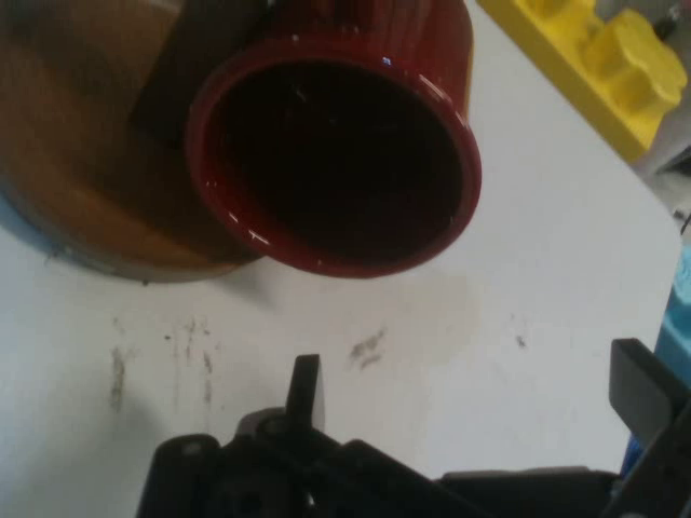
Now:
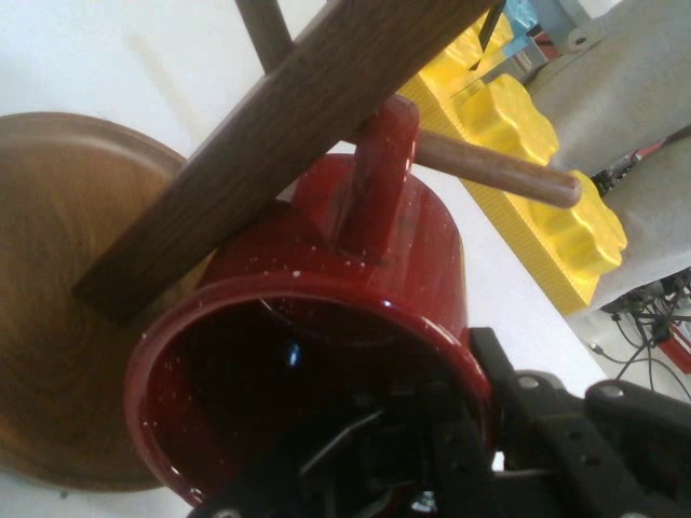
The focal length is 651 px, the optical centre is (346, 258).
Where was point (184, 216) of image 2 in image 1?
[201, 19]
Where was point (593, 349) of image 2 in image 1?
[674, 213]
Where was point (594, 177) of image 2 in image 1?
[653, 22]
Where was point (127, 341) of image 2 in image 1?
[181, 160]
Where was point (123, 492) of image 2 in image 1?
[195, 275]
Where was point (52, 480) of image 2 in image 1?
[135, 263]
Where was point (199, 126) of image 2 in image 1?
out of view
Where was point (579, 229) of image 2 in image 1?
[632, 70]
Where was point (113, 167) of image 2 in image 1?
[148, 19]
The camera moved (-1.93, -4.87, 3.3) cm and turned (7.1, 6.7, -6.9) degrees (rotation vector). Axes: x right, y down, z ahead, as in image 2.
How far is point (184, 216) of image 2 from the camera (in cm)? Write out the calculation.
Same point in image 1: (201, 19)
Lens distortion: small
Corrected for the turn = (201, 19) rotated by (-7.1, -6.7, 6.9) degrees = (151, 81)
Shift in y = 81 - 216 = -135 px
Pixels from centre = 81 - 258 = -177 px
Depth = (focal length * move down - pixels from centre * move ahead) / shift = (651 * (-4.87) - (-177) * 3.3) / (-135) = (-3170.37 - (-584.1)) / (-135) = -2586.27 / (-135) = 19.2 cm
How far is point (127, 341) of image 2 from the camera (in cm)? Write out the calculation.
Same point in image 1: (181, 160)
Lens distortion: small
Corrected for the turn = (181, 160) rotated by (-7.1, -6.7, 6.9) degrees = (109, 215)
Shift in y = 215 - 341 = -126 px
Pixels from centre = 215 - 258 = -43 px
Depth = (focal length * move down - pixels from centre * move ahead) / shift = (651 * (-4.87) - (-43) * 3.3) / (-126) = (-3170.37 - (-141.9)) / (-126) = -3028.47 / (-126) = 24.0 cm
